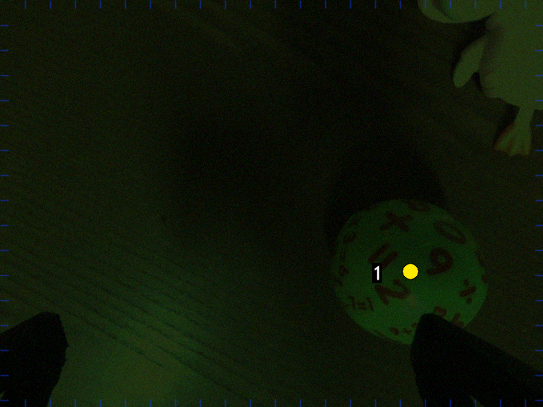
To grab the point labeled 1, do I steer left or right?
right
